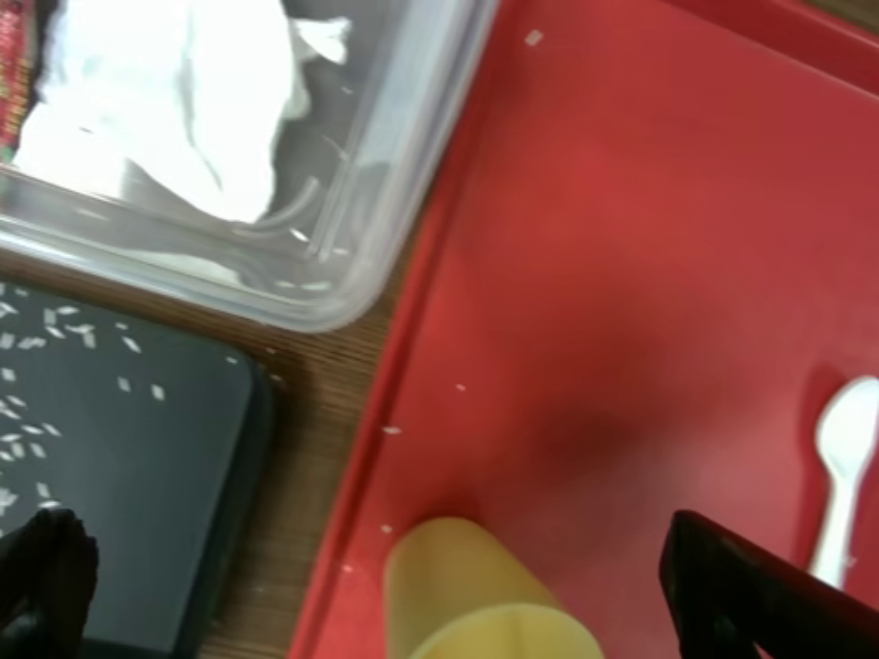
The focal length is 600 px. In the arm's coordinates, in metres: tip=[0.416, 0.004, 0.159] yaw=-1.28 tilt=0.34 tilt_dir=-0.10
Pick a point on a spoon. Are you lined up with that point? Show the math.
Spoon: pixel (850, 418)
Going straight down, the gripper lands at: (325, 354)
Offset right in the picture ≈ 0.261 m
Offset up in the picture ≈ -0.034 m
Picture right, in the arm's axes = (cos(yaw), sin(yaw)) = (cos(-1.28), sin(-1.28)) = (0.287, -0.958)
Picture up, in the arm's axes = (-sin(yaw), cos(yaw)) = (0.958, 0.287)
Move = offset right * picture right + offset up * picture up = 0.261 * (0.287, -0.958) + (-0.034) * (0.958, 0.287) = (0.042, -0.260) m
Target = tip + move = (0.416, 0.004) + (0.042, -0.260) = (0.458, -0.256) m
Distance to move = sqrt(0.042^2 + (-0.260)^2) = 0.263 m
Lined up (within 0.02 m)? 0.263 >= 0.02, so no
